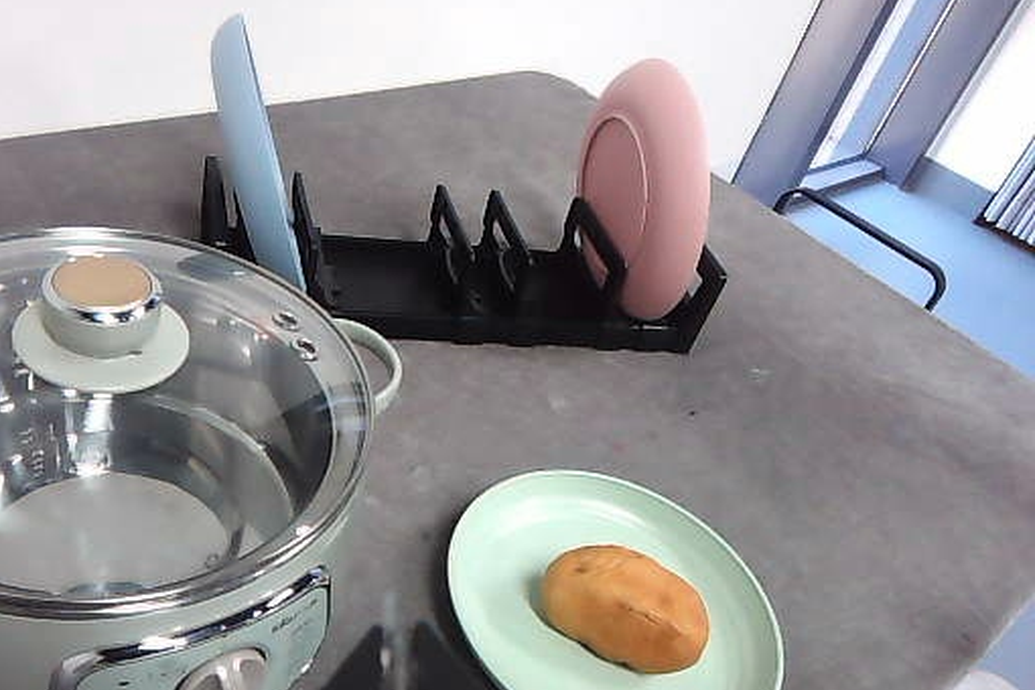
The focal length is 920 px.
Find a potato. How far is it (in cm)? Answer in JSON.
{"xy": [613, 597], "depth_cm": 50.6}
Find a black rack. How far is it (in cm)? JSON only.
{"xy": [447, 289], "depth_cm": 76.8}
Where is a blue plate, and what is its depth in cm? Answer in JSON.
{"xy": [248, 134], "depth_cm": 55.9}
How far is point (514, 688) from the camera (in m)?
0.483
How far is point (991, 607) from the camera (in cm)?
64.1
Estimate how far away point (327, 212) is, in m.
0.841
